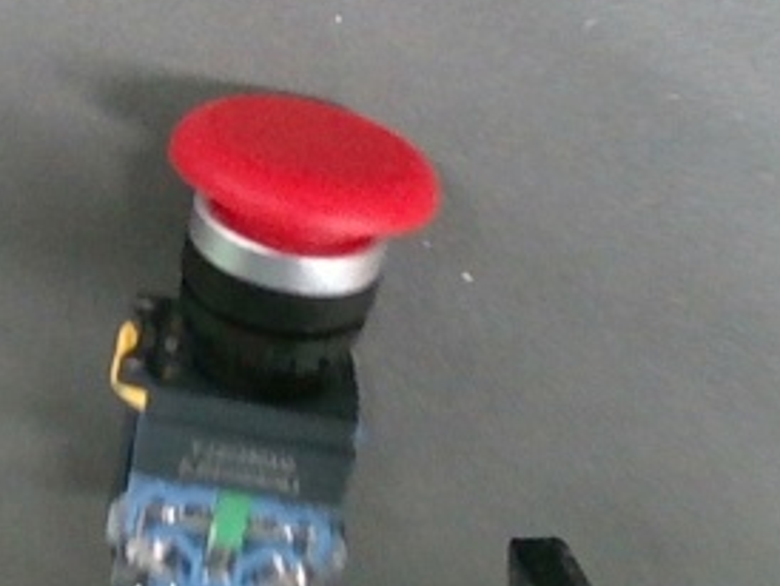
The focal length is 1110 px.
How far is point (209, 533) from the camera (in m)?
0.175
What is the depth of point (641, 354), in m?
0.195
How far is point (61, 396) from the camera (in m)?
0.196
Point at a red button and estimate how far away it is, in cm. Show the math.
Location: (297, 172)
Edge pixels: (171, 154), (438, 198)
Size in pixels = sqrt((438 - 171)^2 + (198 - 154)^2) = 271 px
Physical size ≈ 4.2 cm
Distance from the camera = focal length * physical size / size in pixels = 1110 * 4.2 / 271 = 17.2 cm
